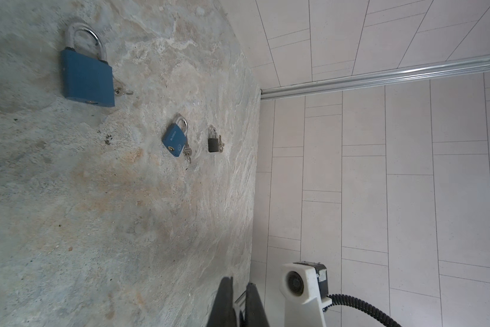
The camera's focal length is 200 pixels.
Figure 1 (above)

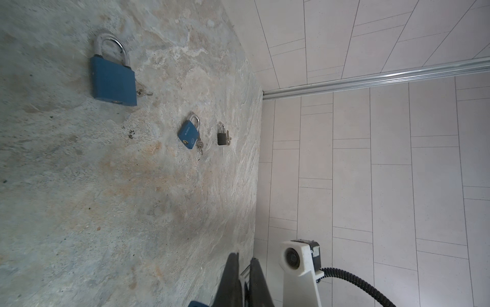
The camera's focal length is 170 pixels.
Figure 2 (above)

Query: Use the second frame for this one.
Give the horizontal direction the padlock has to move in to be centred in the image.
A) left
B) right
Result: B
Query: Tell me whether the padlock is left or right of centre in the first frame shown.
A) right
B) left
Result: B
